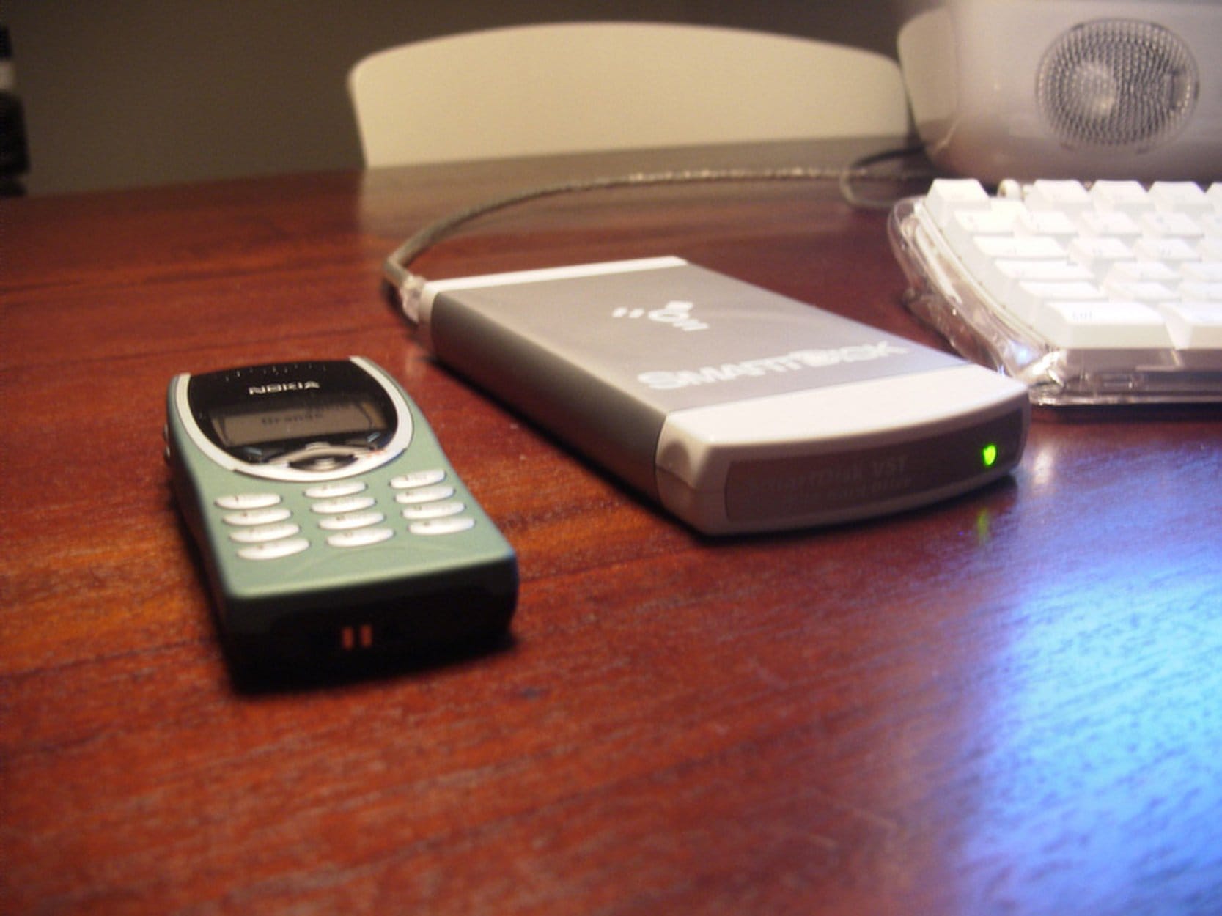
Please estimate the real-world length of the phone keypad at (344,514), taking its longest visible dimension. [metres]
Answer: About 0.038m.
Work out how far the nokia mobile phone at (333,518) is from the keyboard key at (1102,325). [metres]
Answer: About 0.177m.
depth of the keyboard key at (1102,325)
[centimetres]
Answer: About 39.3cm.
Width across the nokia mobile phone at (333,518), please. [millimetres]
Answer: About 48mm.
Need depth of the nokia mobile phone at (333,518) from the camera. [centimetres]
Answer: About 30.1cm.
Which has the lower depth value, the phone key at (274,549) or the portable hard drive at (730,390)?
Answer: The phone key.
